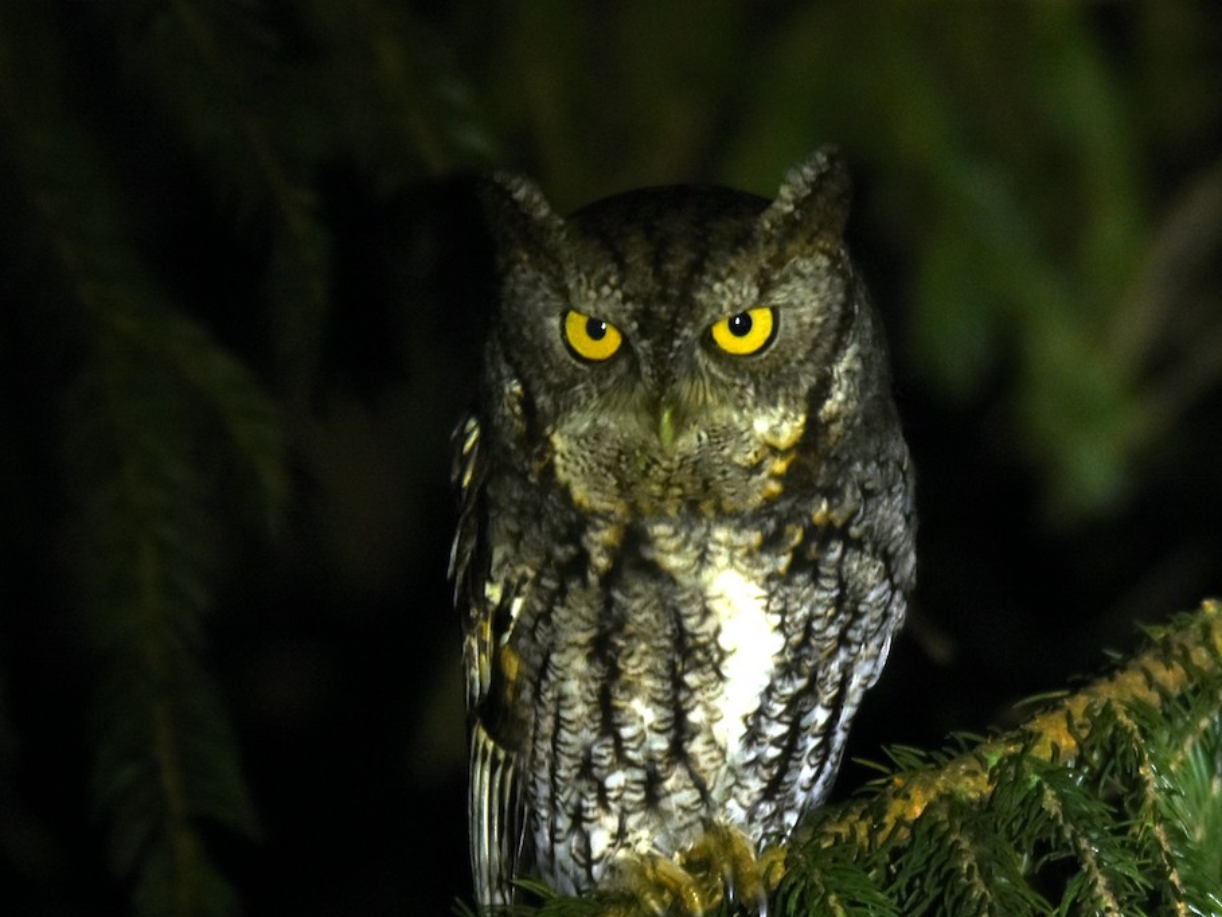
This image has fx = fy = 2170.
> More than 220 mm wide: is that true of the eastern screech-owl?
No
> What's the camera's distance to the eastern screech-owl?
520 mm
